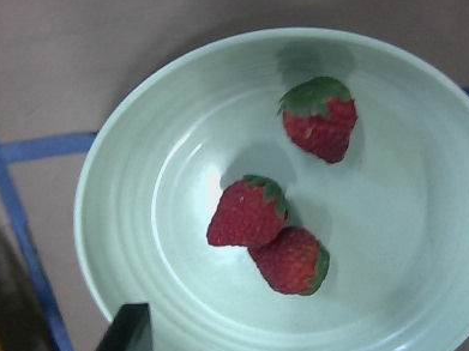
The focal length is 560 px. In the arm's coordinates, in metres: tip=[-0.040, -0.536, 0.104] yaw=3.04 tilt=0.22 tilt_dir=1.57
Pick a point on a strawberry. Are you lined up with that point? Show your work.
Strawberry: at (317, 109)
Going straight down, the gripper lands at: (296, 171)
Gap right in the picture ≈ 0.009 m
Gap up in the picture ≈ 0.033 m
Picture right, in the arm's axes = (cos(yaw), sin(yaw)) = (cos(3.04), sin(3.04)) = (-0.995, 0.101)
Picture up, in the arm's axes = (-sin(yaw), cos(yaw)) = (-0.101, -0.995)
Move = gap right × picture right + gap up × picture up = 0.009 × (-0.995, 0.101) + 0.033 × (-0.101, -0.995) = (-0.012, -0.032) m
Goal = tip + move = (-0.040, -0.536) + (-0.012, -0.032) = (-0.052, -0.568) m
Distance to move = √((-0.012)² + (-0.032)²) = 0.034 m
Lined up (within 0.02 m)? 0.034 ≥ 0.02, so no
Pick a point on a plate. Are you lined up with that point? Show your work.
Plate: at (413, 216)
Going straight down, the gripper lands at: (296, 171)
Gap right in the picture ≈ 0.056 m
Gap up in the picture ≈ -0.023 m
Picture right, in the arm's axes = (cos(yaw), sin(yaw)) = (cos(3.04), sin(3.04)) = (-0.995, 0.101)
Picture up, in the arm's axes = (-sin(yaw), cos(yaw)) = (-0.101, -0.995)
Move = gap right × picture right + gap up × picture up = 0.056 × (-0.995, 0.101) + (-0.023) × (-0.101, -0.995) = (-0.053, 0.029) m
Goal = tip + move = (-0.040, -0.536) + (-0.053, 0.029) = (-0.093, -0.507) m
Distance to move = √((-0.053)² + 0.029²) = 0.060 m
Lined up (within 0.02 m)? 0.060 ≥ 0.02, so no
